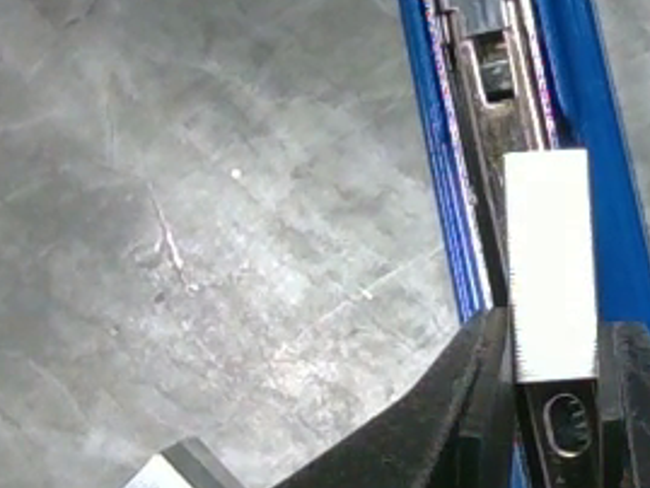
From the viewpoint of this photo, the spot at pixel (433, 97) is 17 centimeters away.
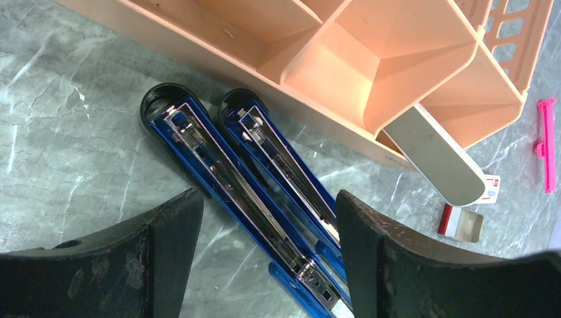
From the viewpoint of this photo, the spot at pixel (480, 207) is 39 centimeters away.
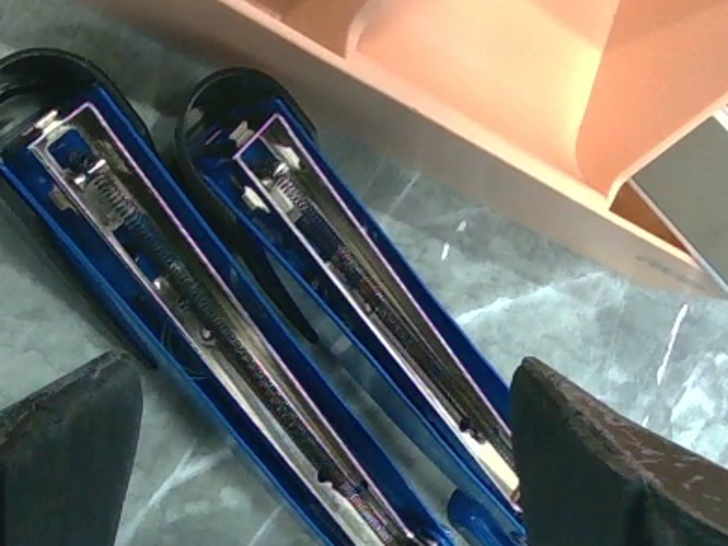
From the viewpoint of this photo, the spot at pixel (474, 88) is 18 centimeters away.
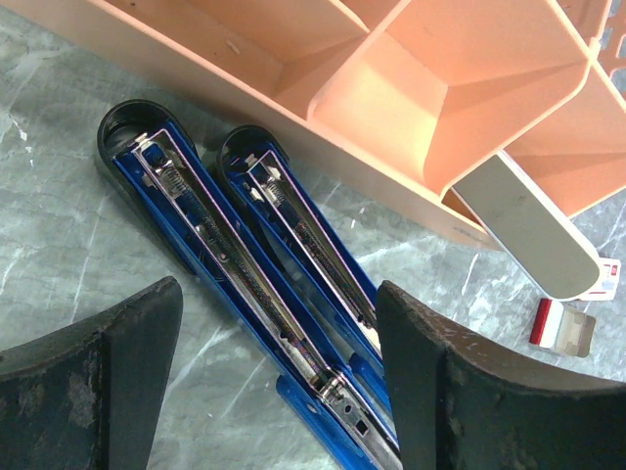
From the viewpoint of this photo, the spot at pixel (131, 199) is 14 centimeters away.
